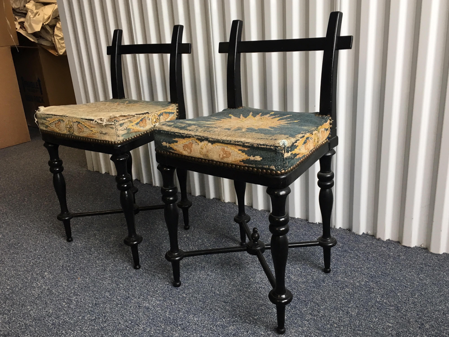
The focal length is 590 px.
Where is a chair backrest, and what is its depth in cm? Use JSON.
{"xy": [290, 47], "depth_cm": 166.5}
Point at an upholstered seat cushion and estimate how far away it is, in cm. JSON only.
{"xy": [245, 138], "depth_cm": 145.2}
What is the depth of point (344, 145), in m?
1.93
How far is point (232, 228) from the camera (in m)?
2.09
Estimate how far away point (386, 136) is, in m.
1.84
